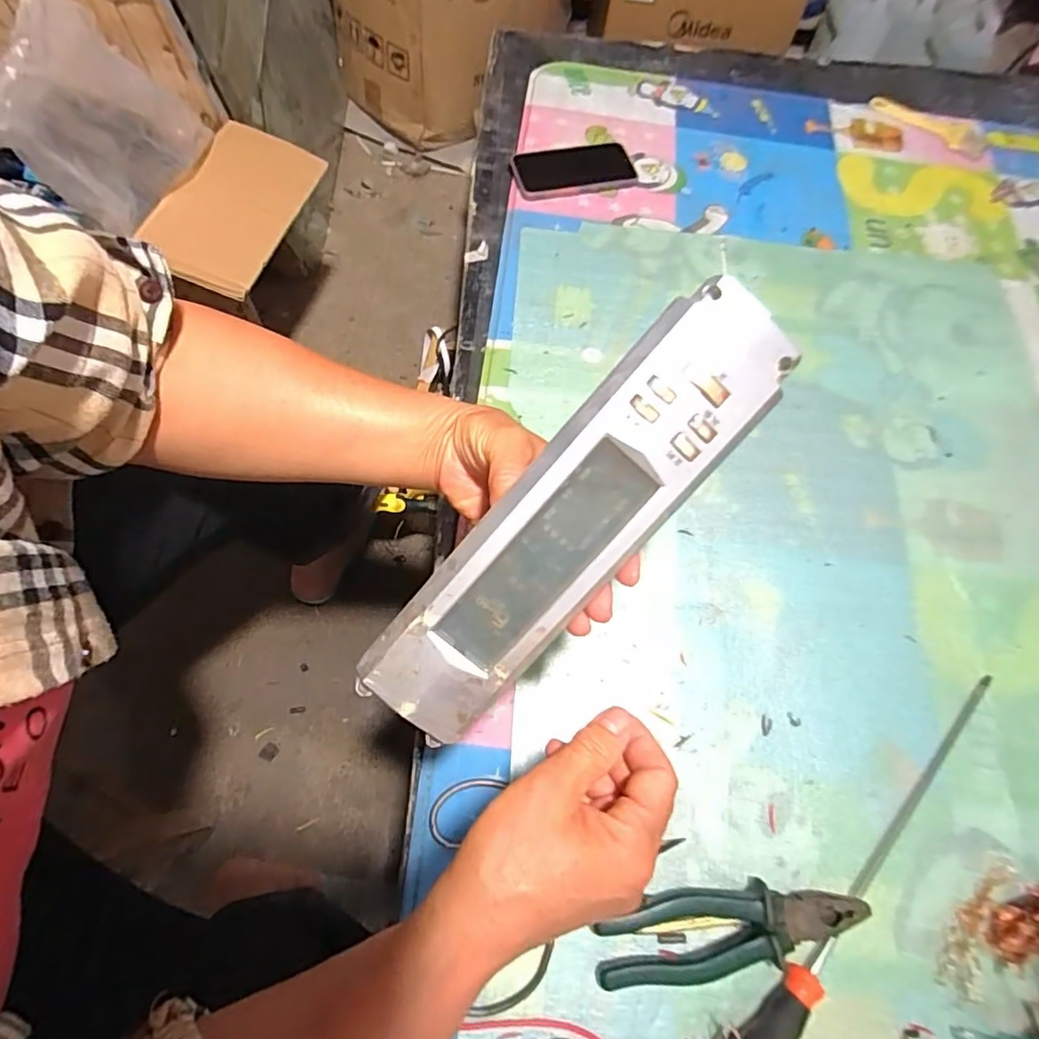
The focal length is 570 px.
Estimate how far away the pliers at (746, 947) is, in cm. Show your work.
Edge pixels: (601, 936), (865, 902)
Actual size across the line of sight ≈ 19.2 cm
Apparent size = √((865 − 601)² + (936 − 902)²) = 266 px
Distance from the camera = focal length × actual size / apparent size = 570 × 19.2 / 266 = 41.1 cm
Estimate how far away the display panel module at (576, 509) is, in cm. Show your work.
Edge pixels: (763, 307), (398, 717)
Actual size across the line of sight ≈ 28.4 cm
Apparent size = √((763 − 398)² + (717 − 307)²) = 549 px
Distance from the camera = focal length × actual size / apparent size = 570 × 28.4 / 549 = 29.5 cm
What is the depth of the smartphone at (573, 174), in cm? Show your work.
Edge pixels: (513, 178), (633, 164)
Actual size across the line of sight ≈ 15.6 cm
Apparent size = √((633 − 513)² + (178 − 164)²) = 121 px
Distance from the camera = focal length × actual size / apparent size = 570 × 15.6 / 121 = 73.5 cm
